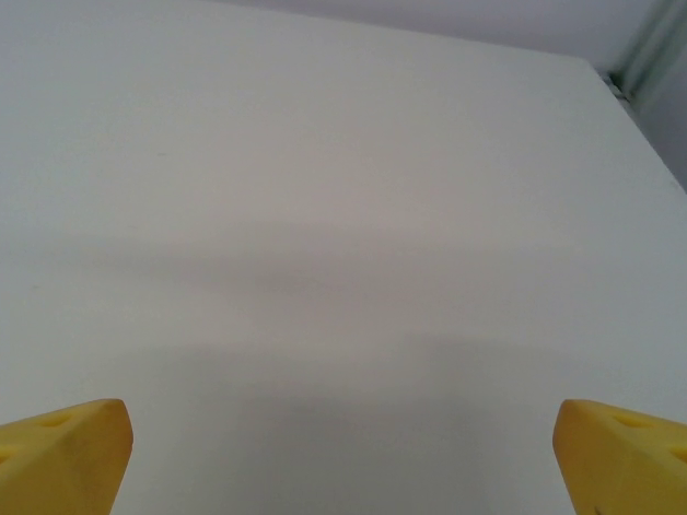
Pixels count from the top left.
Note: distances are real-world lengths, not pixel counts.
Going straight from the spot at (416,14) to the spot at (69,139) covers 35.6 cm.
The distance from the camera to the spot at (118,131) is 26.7 cm.
From the lens, the spot at (416,14) is about 44.3 cm away.
In camera coordinates, the spot at (315,89) has a depth of 32.3 cm.
